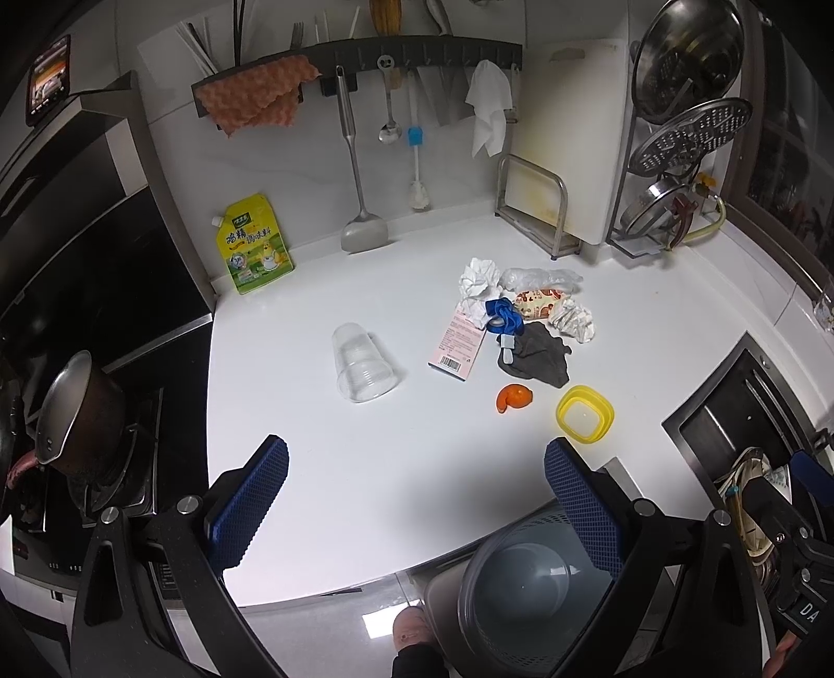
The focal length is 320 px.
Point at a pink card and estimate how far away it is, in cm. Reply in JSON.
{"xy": [458, 347], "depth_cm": 43.2}
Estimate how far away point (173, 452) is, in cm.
34.7
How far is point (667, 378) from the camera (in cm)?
37.7
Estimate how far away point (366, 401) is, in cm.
39.6
